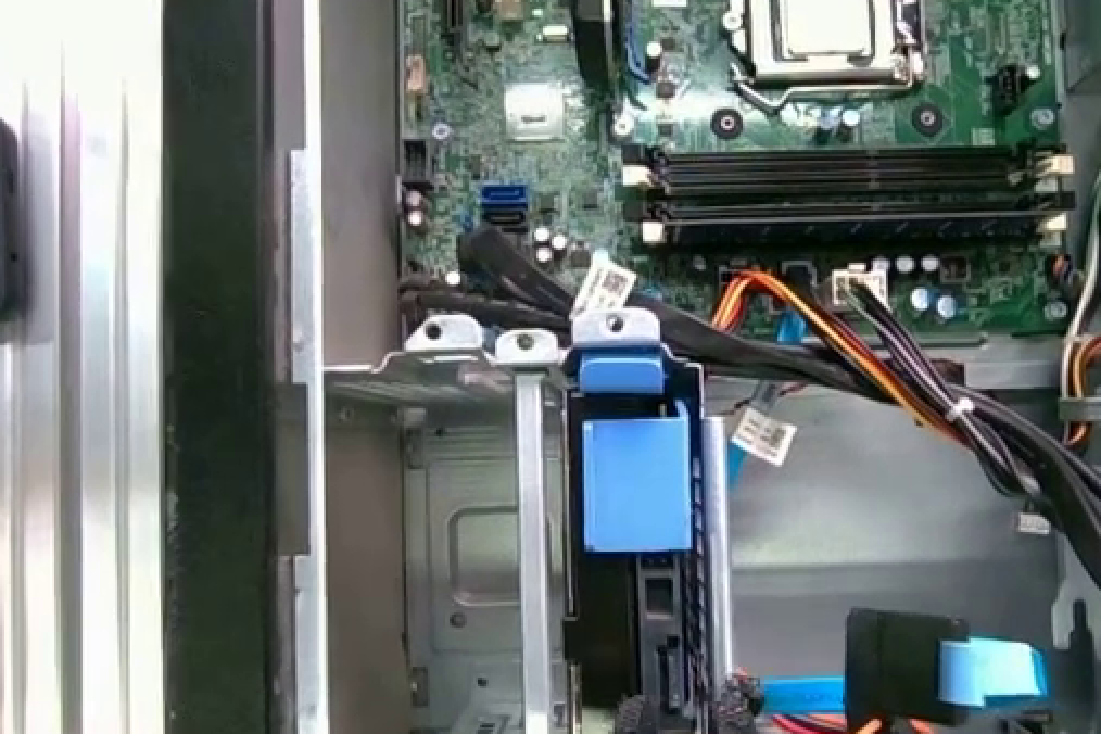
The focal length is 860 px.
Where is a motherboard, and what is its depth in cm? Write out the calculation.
Position in the image: (689, 74)
Edge pixels: (402, 100), (1056, 100)
Size in the image = 1056 - 402 = 654 px
Actual size ~ 24.5 cm
Depth = focal length * actual size / size in the image = 860 * 24.5 / 654 = 32.2 cm
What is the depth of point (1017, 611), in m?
0.328
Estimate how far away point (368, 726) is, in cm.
25.2
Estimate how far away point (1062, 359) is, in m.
0.305
